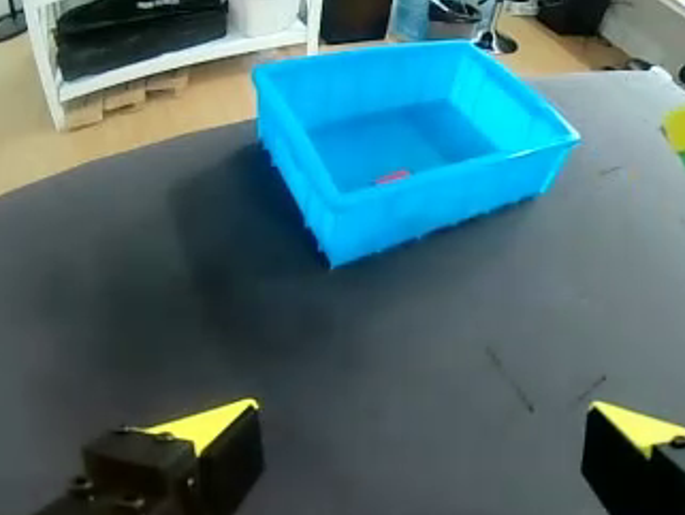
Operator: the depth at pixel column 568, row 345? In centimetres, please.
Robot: 28.3 centimetres
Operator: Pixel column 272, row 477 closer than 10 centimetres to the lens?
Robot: Nope
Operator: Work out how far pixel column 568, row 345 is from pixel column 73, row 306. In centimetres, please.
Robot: 35.2 centimetres
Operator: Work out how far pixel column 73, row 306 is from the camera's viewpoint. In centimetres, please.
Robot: 27.9 centimetres
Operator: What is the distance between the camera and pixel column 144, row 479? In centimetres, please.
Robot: 7.8 centimetres
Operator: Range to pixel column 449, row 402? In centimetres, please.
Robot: 25.7 centimetres
